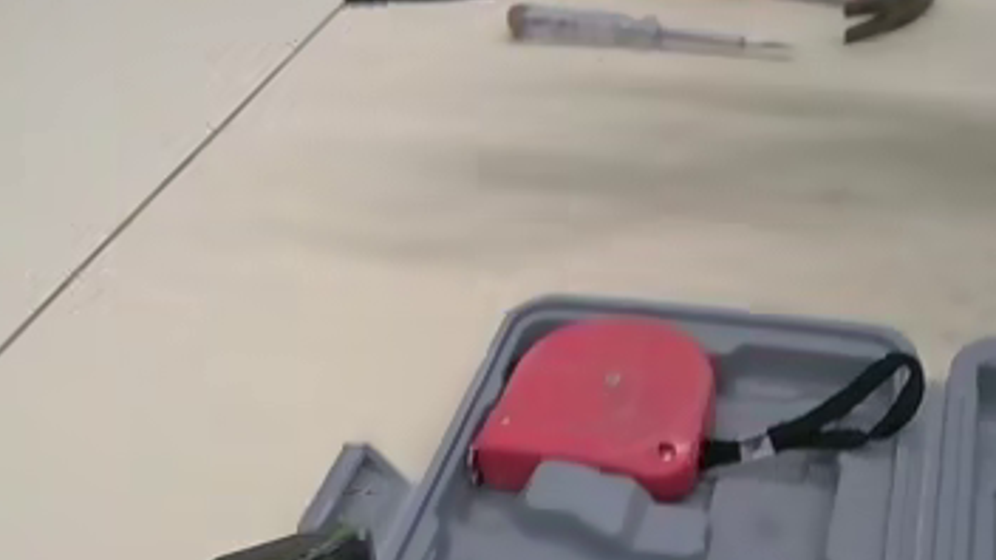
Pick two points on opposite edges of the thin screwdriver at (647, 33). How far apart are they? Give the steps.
True size ≈ 12.3 cm
Edge pixels: (507, 21), (789, 46)
Apparent size = √((789 − 507)² + (46 − 21)²) = 283 px
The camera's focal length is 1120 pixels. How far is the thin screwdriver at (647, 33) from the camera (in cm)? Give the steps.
Distance from the camera = focal length × true size / apparent size = 1120 × 12.3 / 283 = 48.7 cm
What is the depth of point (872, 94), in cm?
43.3
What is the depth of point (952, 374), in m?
0.296
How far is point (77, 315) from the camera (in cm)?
38.3
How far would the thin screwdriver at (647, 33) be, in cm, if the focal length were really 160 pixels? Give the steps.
Distance from the camera = focal length × true size / apparent size = 160 × 12.3 / 283 = 7.0 cm
